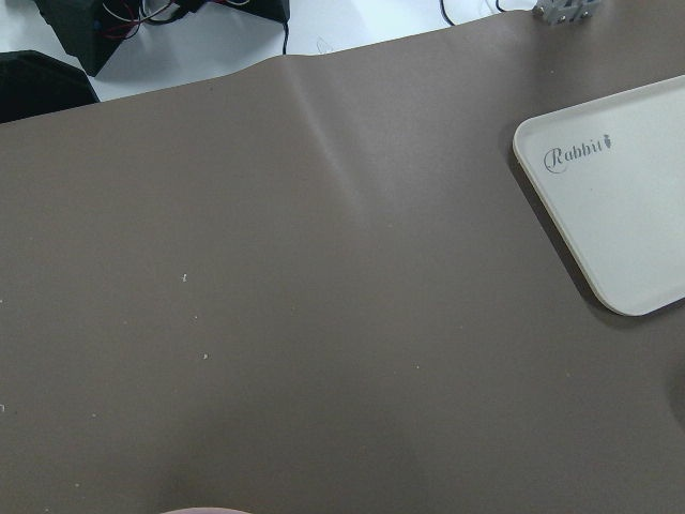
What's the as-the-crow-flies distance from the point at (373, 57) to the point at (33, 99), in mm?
343 mm
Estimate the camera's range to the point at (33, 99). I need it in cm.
48.1 cm
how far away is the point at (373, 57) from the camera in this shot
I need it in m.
0.538 m
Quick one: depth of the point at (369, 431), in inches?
15.7 in
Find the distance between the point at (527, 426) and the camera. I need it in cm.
41.2 cm
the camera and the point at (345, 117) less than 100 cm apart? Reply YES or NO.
YES
